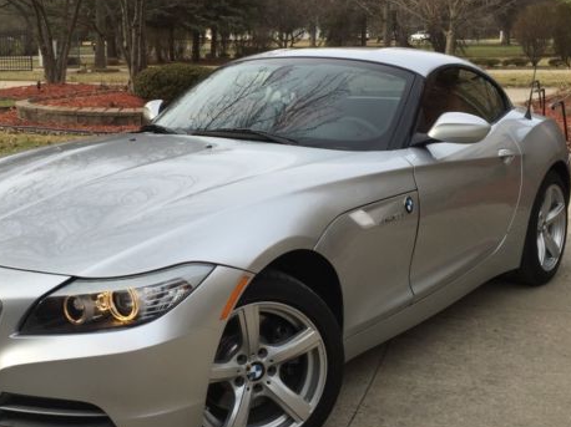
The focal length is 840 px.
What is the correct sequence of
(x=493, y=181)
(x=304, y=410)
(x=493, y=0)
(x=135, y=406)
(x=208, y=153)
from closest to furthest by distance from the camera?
(x=135, y=406) < (x=304, y=410) < (x=208, y=153) < (x=493, y=181) < (x=493, y=0)

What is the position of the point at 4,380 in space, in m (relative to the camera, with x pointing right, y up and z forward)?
(-0.87, -0.52, 2.55)

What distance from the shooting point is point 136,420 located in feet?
8.58

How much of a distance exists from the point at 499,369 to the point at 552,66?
39443 millimetres

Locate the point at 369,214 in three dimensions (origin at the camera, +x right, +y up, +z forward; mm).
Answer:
(341, -5, 3481)

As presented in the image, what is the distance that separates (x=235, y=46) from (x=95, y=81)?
27.1m

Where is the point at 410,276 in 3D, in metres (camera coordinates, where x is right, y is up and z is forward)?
(0.56, -0.28, 3.83)

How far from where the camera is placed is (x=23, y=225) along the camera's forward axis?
9.64 feet

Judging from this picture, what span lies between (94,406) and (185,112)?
7.54 feet

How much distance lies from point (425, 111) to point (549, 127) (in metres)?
1.66

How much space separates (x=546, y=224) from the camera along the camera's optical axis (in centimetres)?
548

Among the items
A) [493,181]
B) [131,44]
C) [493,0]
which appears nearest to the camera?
[493,181]

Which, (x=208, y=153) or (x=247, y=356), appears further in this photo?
(x=208, y=153)

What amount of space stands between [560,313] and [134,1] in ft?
49.3

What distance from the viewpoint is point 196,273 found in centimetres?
270

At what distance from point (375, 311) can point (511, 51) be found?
5804 centimetres

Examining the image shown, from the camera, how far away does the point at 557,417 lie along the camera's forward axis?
3593 millimetres

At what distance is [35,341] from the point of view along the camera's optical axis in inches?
99.7

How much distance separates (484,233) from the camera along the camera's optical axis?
14.9 ft

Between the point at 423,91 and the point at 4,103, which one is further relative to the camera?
the point at 4,103

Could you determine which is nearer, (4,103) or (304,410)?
(304,410)

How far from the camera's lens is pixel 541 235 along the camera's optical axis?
5385 millimetres

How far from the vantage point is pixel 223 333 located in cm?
286
